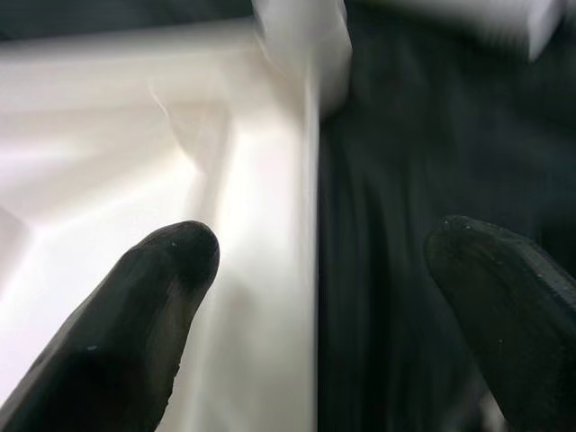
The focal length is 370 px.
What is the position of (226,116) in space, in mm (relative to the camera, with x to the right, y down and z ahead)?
(-40, -62, 229)

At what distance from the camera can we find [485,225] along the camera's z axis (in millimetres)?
83

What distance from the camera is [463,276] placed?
3.22 inches

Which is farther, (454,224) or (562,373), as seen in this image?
(454,224)

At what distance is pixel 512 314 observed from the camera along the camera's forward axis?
67mm

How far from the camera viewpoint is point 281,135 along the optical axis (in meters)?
0.22

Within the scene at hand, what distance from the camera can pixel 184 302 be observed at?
7.7 centimetres

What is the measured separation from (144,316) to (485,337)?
67mm

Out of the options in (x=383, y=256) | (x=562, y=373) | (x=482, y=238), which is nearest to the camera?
(x=562, y=373)

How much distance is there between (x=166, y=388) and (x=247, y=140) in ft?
0.56

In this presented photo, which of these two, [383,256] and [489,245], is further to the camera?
[383,256]

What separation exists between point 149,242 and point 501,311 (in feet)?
0.24

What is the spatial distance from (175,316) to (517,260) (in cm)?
6.6

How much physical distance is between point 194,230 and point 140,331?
33 millimetres

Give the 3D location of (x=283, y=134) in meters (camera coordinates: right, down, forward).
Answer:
(-0.003, -0.048, 0.218)

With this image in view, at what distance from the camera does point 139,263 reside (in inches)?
2.77

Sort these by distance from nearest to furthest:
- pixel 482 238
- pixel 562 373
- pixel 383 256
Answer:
pixel 562 373 < pixel 482 238 < pixel 383 256

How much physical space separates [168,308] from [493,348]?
0.07 m

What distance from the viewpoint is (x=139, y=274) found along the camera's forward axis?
67 millimetres

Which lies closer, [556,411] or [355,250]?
[556,411]

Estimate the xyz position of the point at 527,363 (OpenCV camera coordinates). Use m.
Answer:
(0.042, 0.026, 0.064)

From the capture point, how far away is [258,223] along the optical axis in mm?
191

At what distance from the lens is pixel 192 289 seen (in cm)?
8.1
